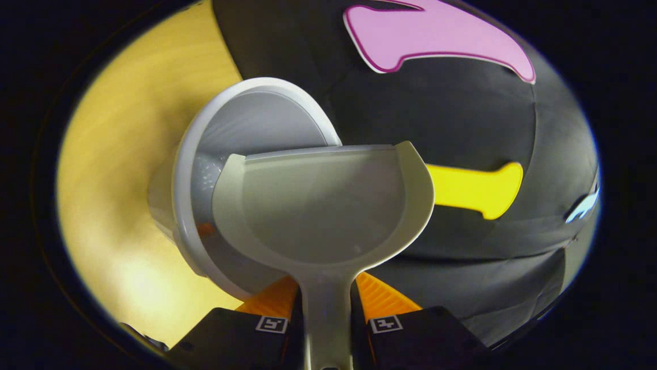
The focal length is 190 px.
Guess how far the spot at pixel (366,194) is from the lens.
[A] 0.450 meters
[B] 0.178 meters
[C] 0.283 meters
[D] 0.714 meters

B

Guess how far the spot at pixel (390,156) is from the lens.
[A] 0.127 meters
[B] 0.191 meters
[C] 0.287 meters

B

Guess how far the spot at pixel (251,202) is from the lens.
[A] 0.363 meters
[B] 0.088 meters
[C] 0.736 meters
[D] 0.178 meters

D

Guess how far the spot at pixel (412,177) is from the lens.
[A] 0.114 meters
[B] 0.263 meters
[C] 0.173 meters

C

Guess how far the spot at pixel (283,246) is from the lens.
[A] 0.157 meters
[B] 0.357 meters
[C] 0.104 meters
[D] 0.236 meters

A

